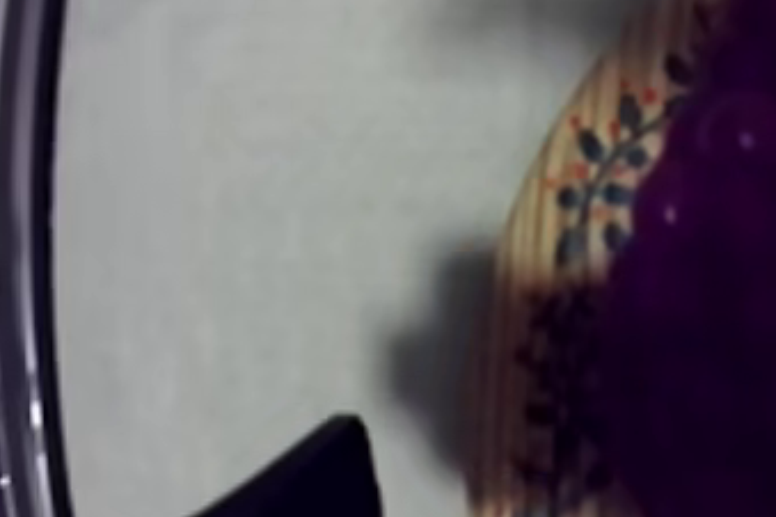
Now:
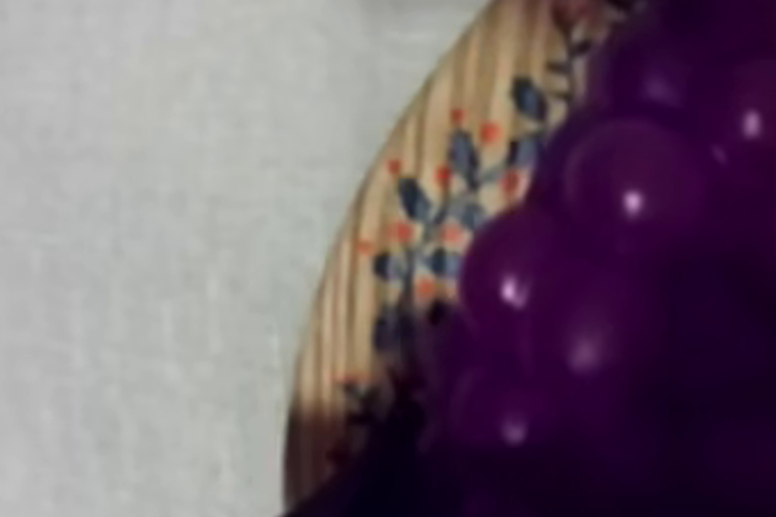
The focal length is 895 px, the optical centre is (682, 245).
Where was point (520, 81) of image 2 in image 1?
[672, 57]
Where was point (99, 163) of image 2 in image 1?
[284, 136]
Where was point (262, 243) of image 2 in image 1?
[444, 193]
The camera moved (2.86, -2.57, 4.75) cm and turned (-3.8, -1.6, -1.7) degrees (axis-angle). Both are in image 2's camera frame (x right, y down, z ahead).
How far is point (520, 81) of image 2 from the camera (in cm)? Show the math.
In image 1: (672, 57)
Lens distortion: small
Corrected for the turn = (672, 57) rotated by (3.8, 1.6, 1.7) degrees = (704, -6)
Parallax in x = 704 - 520 = 184 px
Pixels from centre = 704 - 682 = 22 px
Depth = (focal length * move right - pixels from centre * move ahead) / parallax = (895 * 2.86 - 22 * 4.75) / 184 = (2559.7 - 104.5) / 184 = 2455.2 / 184 = 13.3 cm
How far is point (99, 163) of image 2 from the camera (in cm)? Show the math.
In image 1: (284, 136)
Lens distortion: too large to triangulate
Estimated depth: about 15.2 cm
